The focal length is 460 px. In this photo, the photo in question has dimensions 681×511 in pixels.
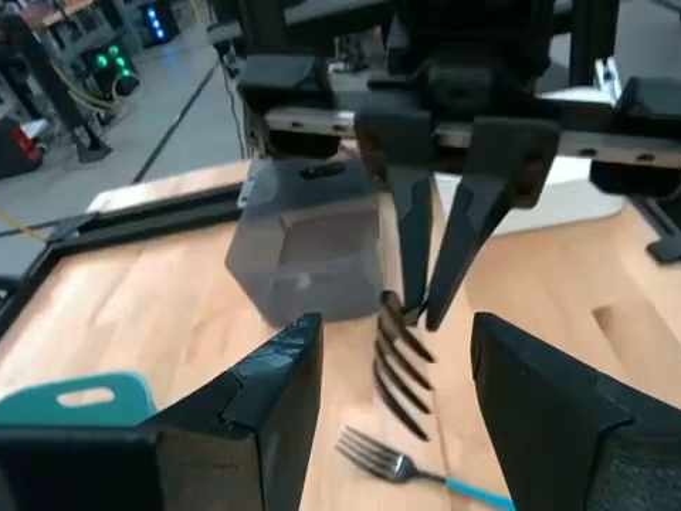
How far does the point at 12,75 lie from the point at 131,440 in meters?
5.11

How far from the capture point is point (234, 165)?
748 mm

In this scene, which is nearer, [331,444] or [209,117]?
[331,444]

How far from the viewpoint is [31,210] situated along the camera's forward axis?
3.08 metres

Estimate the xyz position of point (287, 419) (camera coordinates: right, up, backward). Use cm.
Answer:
(-0.9, -2.6, -7.4)

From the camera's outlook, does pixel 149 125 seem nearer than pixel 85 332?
No

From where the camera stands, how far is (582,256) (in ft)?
1.40

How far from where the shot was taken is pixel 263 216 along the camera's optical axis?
51.6cm

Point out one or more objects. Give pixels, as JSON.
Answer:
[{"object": "grey bin", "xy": [308, 256]}]

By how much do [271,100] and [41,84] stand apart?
386.7 centimetres

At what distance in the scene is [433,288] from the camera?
0.570ft

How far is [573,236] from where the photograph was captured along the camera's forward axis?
17.60 inches

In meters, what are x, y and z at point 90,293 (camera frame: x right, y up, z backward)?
(-0.313, -0.047, -0.580)

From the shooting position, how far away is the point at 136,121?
13.167ft

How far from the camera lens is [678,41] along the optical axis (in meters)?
2.52

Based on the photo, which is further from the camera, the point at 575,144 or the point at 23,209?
the point at 23,209

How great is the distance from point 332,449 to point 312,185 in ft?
1.01

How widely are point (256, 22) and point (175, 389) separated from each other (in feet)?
1.24
